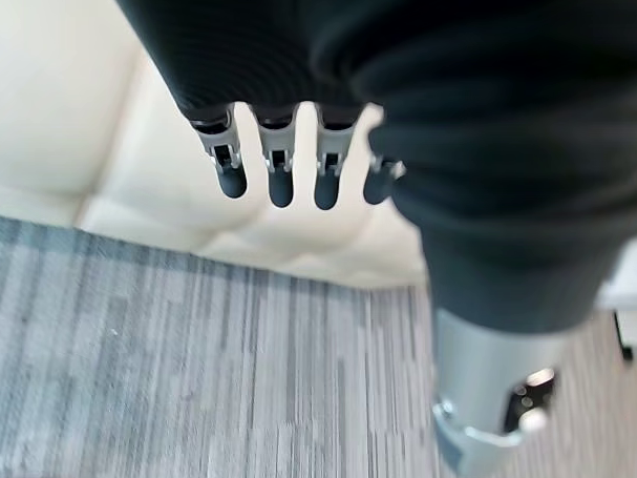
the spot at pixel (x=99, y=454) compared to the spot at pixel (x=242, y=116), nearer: The spot at pixel (x=242, y=116)
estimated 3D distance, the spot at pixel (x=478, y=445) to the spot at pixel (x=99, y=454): 673 millimeters
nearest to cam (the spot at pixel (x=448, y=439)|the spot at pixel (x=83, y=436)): The spot at pixel (x=448, y=439)
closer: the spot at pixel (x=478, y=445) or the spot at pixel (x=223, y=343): The spot at pixel (x=478, y=445)
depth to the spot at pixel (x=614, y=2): 40 millimeters
